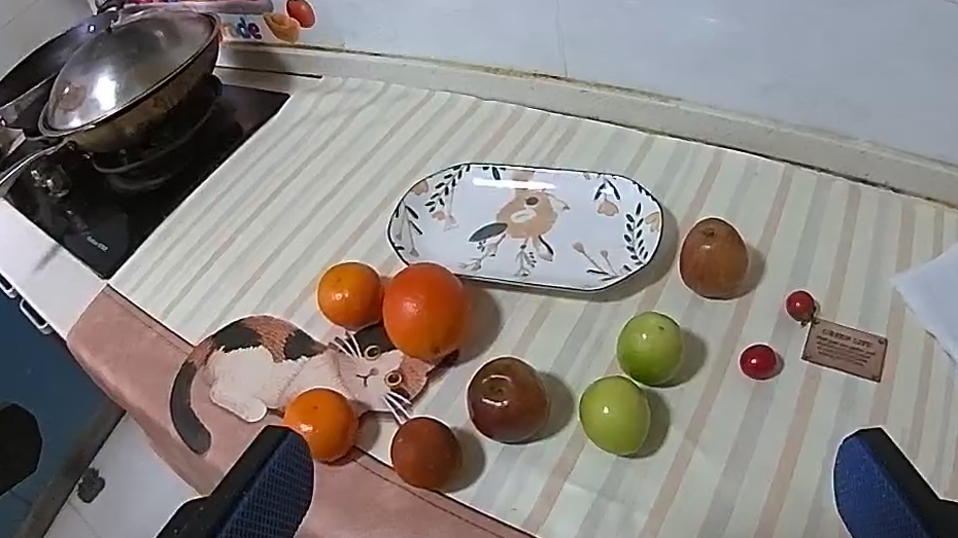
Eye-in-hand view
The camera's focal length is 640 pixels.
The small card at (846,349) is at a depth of 52.4 cm.
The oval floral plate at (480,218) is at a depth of 66.6 cm.
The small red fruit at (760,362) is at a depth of 50.5 cm.
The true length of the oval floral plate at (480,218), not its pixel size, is 28.0 cm.
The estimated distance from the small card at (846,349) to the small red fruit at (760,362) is 8.9 cm.
